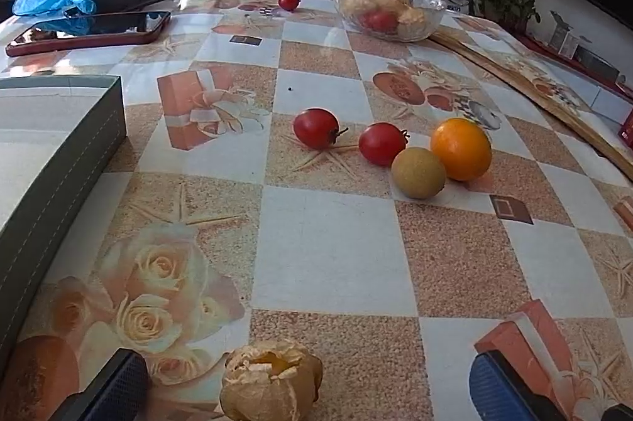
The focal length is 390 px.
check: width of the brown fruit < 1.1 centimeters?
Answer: No.
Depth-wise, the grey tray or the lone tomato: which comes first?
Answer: The grey tray.
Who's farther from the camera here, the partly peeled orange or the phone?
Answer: The phone.
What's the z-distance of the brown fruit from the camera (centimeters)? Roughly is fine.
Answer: 17 centimeters.
